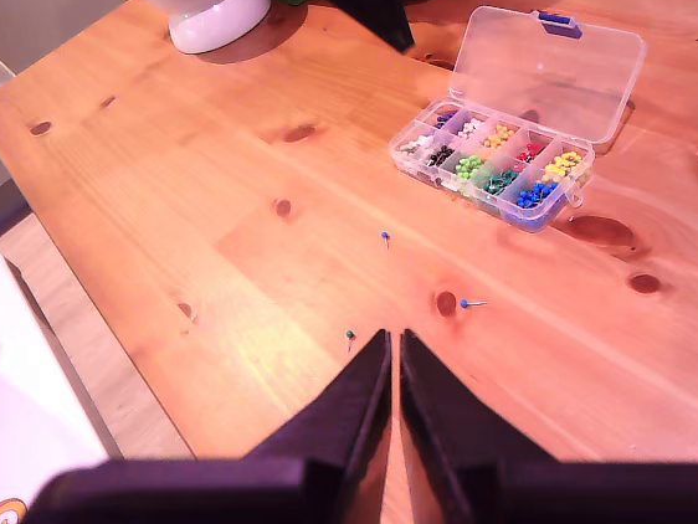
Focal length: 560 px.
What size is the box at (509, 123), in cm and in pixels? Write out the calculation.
Real size ~ 13.1 cm
Opposite edges: (472, 202), (560, 18)
Apparent size = sqrt((560 - 472)**2 + (202 - 18)**2) = 204 px
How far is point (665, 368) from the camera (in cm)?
25.7
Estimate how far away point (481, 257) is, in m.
0.329
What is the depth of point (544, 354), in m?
0.279
